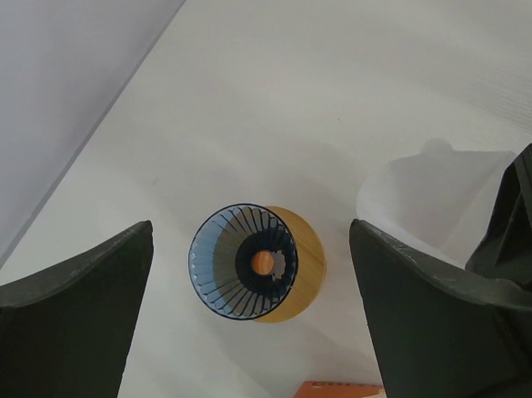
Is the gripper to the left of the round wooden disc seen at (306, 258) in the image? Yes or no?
yes
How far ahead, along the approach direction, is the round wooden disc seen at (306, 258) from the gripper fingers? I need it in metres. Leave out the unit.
0.091
